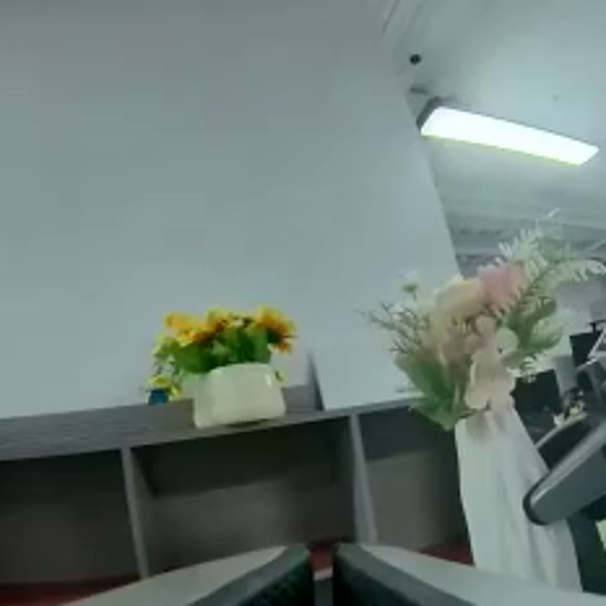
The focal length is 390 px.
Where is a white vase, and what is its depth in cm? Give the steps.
Pixel: (240, 394)
Edge pixels: (194, 399), (279, 388)
Size in the image = √((279 − 194)² + (399 − 388)²) = 86 px
Physical size ≈ 10.9 cm
Distance = focal length × physical size ÷ size in the image = 390 × 10.9 ÷ 86 = 49.4 cm
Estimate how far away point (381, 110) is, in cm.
83.2
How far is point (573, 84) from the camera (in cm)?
177.4
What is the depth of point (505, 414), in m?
0.235
